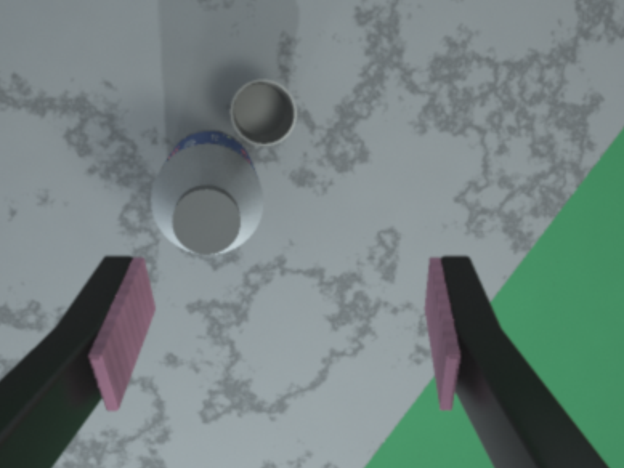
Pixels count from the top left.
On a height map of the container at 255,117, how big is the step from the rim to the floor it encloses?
42 mm.
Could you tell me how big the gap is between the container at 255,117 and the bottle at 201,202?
5 mm.
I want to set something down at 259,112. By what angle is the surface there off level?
0 deg.
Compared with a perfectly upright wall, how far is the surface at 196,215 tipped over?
90 deg.
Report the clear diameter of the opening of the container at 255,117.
37 mm.
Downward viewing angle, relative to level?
74 deg.
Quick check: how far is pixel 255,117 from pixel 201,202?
159 mm.
